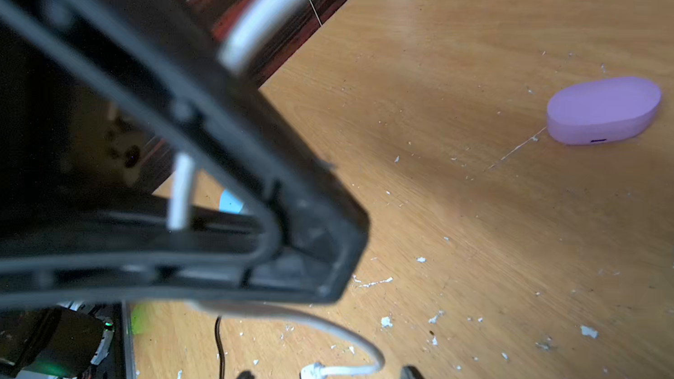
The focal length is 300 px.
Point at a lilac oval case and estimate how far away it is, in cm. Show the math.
Pixel: (596, 112)
Opposite edges: (600, 80), (608, 141)
Span in the image = √((608 − 600)² + (141 − 80)²) = 62 px
Actual span ≈ 4.2 cm
Distance from the camera = focal length × actual span / span in the image = 300 × 4.2 / 62 = 20.3 cm
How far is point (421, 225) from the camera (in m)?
0.254
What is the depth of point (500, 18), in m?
0.343
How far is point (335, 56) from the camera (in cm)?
48.4
